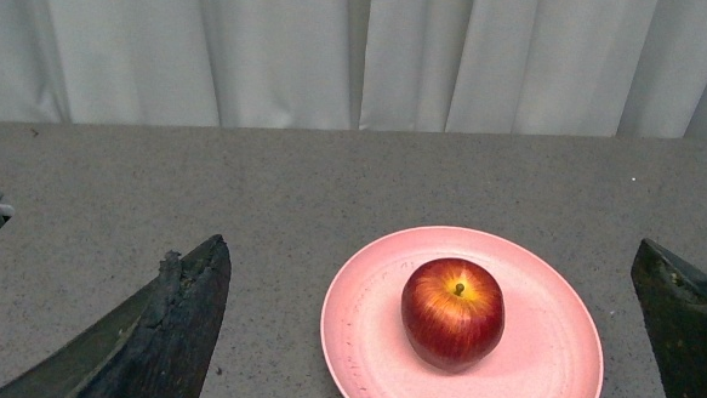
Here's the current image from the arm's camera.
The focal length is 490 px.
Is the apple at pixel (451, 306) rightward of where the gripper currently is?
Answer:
yes
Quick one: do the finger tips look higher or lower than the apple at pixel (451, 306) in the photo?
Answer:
higher
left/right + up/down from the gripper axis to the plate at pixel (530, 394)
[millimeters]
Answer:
right: 103 mm / down: 268 mm
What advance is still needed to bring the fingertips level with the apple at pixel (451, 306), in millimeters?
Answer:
176 mm
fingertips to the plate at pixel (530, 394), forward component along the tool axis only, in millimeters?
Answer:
150 mm
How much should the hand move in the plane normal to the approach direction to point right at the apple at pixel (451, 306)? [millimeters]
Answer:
right: 41 mm / down: 200 mm
